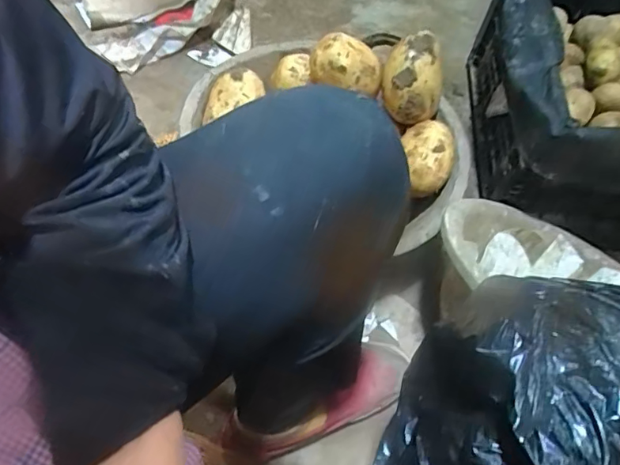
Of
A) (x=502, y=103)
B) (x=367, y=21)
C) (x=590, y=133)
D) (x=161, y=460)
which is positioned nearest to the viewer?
(x=161, y=460)

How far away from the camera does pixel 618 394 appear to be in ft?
0.902

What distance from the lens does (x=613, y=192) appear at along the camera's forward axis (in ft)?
2.051

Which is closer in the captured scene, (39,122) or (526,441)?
(39,122)

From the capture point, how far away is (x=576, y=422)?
0.883ft

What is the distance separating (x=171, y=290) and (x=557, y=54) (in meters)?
0.610

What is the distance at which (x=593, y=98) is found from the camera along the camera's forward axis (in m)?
0.719

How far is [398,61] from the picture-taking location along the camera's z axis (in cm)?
66.5

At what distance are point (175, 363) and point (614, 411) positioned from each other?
0.744ft

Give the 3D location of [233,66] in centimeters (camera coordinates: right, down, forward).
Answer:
(-11.2, -24.3, 75.7)

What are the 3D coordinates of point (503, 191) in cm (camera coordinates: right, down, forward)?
(26.1, -5.5, 69.9)

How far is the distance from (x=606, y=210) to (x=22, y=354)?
0.687 meters

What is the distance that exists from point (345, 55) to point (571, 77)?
356 millimetres

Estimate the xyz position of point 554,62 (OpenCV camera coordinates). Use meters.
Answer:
(0.300, -0.208, 0.633)

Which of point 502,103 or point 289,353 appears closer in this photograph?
point 289,353

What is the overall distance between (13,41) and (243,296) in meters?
0.180

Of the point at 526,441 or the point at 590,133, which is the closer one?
the point at 526,441

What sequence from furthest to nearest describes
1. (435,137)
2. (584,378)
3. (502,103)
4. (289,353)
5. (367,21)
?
(367,21) → (502,103) → (435,137) → (289,353) → (584,378)

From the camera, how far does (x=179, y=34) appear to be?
3.203ft

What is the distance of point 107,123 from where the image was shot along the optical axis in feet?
0.811

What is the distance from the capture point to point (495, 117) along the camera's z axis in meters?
0.813

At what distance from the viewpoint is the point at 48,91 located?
0.219 meters

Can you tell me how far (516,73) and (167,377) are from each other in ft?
1.951
